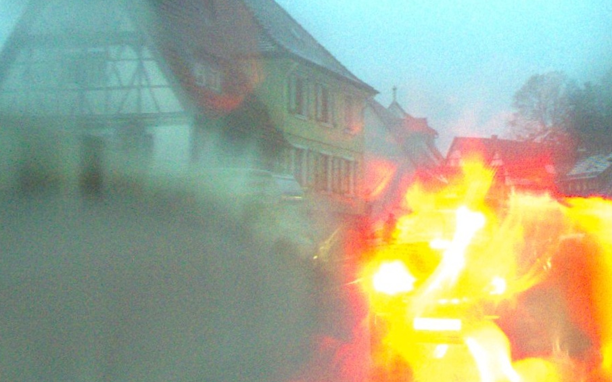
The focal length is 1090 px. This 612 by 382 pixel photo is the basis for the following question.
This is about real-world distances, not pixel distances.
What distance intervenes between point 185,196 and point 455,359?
19.0m

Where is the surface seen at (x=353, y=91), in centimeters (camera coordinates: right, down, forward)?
(222, -442, 5104)

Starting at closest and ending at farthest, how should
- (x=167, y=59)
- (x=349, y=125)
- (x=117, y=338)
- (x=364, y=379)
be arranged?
(x=364, y=379)
(x=117, y=338)
(x=167, y=59)
(x=349, y=125)

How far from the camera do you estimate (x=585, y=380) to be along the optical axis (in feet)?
36.6

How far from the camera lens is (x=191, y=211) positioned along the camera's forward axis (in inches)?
1173

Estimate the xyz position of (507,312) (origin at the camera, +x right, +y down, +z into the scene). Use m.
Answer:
(2.17, 1.24, 11.59)

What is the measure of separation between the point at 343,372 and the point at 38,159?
18.7 metres

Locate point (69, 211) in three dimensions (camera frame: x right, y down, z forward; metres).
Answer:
(-6.32, 0.53, 30.21)

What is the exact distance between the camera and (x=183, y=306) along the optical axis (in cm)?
2079

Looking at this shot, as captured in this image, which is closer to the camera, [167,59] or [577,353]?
[577,353]

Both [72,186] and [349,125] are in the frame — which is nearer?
[72,186]

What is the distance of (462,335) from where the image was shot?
11.6 meters

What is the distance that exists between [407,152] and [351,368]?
57.4 m

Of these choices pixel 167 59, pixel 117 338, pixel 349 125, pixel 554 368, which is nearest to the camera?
pixel 554 368

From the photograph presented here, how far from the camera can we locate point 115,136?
120 feet

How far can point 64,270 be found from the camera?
29995 mm

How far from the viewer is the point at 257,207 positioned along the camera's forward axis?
29492 mm

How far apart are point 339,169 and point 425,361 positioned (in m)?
36.9

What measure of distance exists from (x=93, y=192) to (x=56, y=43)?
803 cm

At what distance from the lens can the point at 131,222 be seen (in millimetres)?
30150

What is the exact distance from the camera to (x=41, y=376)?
433 inches

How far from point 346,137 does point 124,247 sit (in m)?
21.1

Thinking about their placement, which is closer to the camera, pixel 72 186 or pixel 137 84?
pixel 72 186
